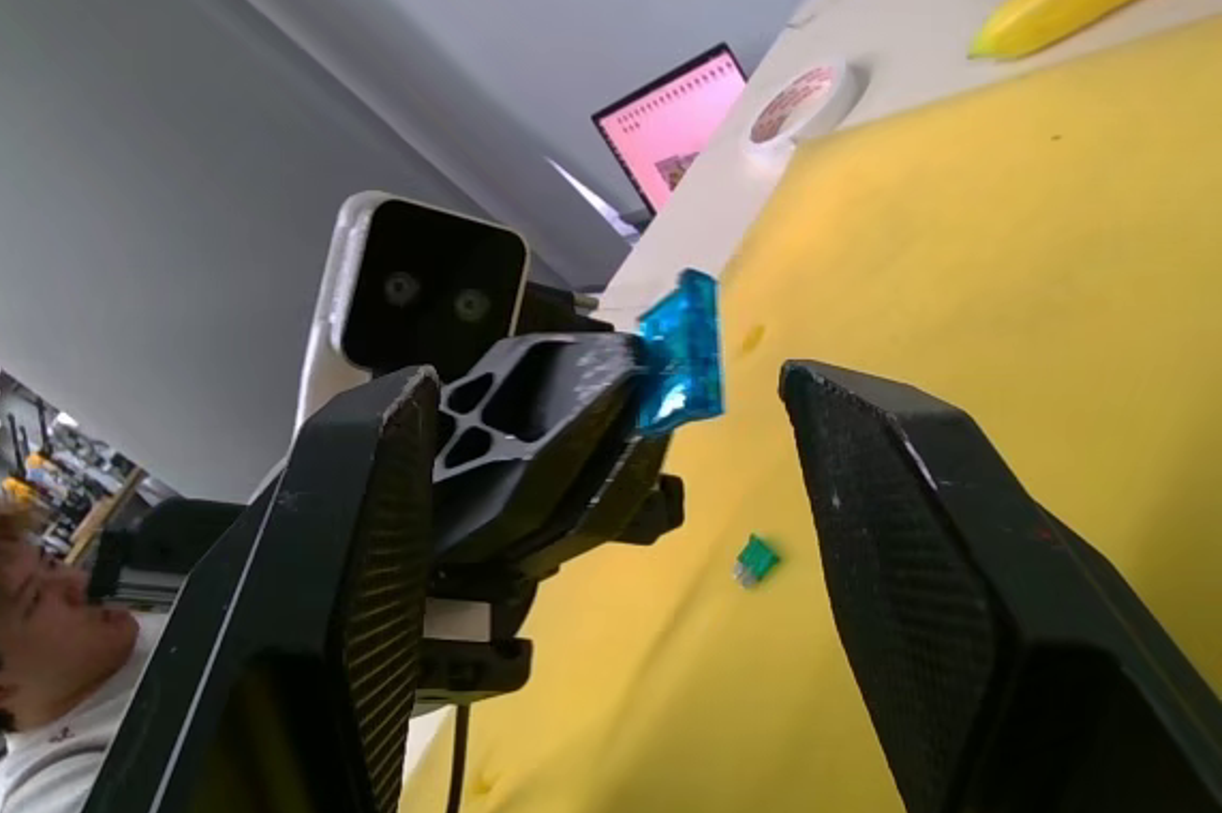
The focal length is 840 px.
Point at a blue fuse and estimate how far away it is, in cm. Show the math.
Position in the image: (677, 328)
Edge pixels: (680, 279), (680, 424)
Size in the image = 424 − 279 = 145 px
Physical size ≈ 1.8 cm
Distance = focal length × physical size / size in the image = 840 × 1.8 / 145 = 10.4 cm
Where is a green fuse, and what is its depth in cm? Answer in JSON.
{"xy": [758, 557], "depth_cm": 32.2}
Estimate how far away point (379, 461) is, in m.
0.074
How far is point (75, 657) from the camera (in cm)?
87.9
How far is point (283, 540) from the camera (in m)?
0.065
